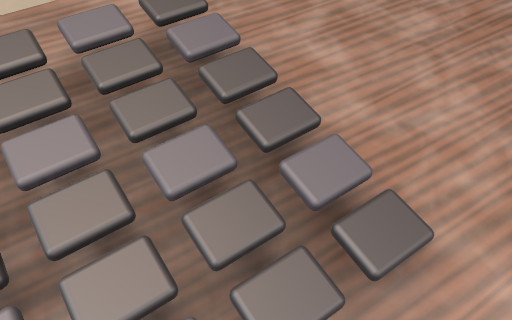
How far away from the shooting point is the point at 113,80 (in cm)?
25.7

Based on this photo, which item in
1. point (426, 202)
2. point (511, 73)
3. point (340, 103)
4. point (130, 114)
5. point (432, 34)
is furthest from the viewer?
point (432, 34)

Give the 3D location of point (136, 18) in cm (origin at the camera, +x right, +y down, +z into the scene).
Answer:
(-10.5, -12.4, 35.8)

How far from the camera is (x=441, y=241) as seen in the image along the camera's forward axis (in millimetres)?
250

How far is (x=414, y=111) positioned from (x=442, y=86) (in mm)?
42

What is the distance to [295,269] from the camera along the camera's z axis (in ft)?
0.630

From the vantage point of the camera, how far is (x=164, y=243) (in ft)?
0.776

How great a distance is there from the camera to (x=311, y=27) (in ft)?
1.205

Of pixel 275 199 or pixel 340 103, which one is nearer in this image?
pixel 275 199

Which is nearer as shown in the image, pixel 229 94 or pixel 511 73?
pixel 229 94

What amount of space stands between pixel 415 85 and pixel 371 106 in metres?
0.048

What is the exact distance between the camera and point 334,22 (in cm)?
37.4

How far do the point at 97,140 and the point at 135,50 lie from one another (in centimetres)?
6.6

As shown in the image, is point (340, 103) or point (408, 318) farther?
point (340, 103)

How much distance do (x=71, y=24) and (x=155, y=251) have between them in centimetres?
18.5

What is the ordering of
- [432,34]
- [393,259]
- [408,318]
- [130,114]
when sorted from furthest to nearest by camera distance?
[432,34]
[130,114]
[408,318]
[393,259]

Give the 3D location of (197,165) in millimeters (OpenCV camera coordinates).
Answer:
(-32, 3, 223)

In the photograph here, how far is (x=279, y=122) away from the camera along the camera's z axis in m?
0.246

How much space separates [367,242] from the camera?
0.203 meters

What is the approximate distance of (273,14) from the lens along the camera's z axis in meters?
0.375

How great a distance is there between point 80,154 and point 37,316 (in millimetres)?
86

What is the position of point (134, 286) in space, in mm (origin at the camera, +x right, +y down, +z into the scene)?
(-54, 56, 182)

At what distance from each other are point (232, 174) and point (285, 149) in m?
0.042
